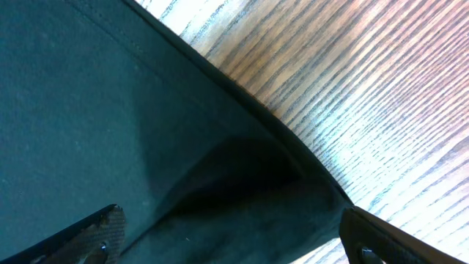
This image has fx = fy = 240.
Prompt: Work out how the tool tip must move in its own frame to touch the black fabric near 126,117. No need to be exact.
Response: Left by 6 cm; up by 2 cm; forward by 5 cm.

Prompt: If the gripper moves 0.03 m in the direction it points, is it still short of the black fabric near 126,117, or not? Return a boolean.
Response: True

